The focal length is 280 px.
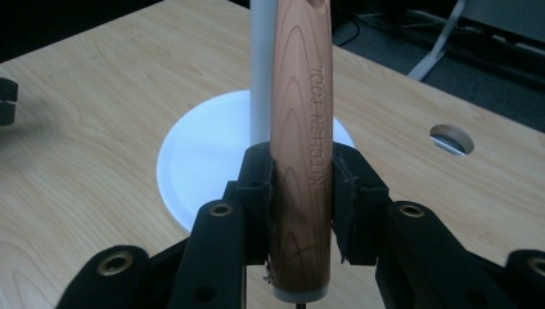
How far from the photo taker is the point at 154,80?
0.385 metres

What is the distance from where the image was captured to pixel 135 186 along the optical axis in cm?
27.9

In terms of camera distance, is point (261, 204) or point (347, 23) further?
point (347, 23)

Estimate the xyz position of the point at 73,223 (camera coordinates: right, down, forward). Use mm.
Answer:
(-180, 62, 252)

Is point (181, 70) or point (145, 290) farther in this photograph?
point (181, 70)

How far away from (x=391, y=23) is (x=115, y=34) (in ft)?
5.923

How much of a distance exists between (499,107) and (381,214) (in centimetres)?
162.5

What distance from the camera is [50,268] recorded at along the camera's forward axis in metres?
0.226

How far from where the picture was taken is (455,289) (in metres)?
0.049

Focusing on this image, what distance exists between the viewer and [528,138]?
1.099 feet

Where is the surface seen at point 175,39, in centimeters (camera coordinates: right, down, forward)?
(-15.6, -18.9, 45.3)

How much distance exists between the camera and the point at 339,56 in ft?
1.422

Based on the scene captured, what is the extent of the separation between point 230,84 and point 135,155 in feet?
0.514

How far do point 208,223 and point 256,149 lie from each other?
1.64 inches

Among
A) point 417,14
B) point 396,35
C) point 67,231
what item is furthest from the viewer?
point 417,14

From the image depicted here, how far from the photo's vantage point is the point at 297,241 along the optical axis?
0.293 ft

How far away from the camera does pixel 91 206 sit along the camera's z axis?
264mm
